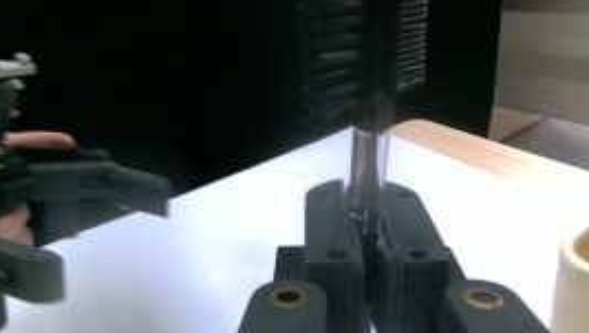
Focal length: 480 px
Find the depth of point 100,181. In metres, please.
0.292 metres.
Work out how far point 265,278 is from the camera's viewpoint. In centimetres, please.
That's 38.6 centimetres.
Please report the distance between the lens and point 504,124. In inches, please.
It's 71.7 inches away.
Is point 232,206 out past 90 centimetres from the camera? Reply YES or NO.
NO.
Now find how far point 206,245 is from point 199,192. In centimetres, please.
About 11.6 centimetres, straight-line.
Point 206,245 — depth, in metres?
About 0.447 metres.
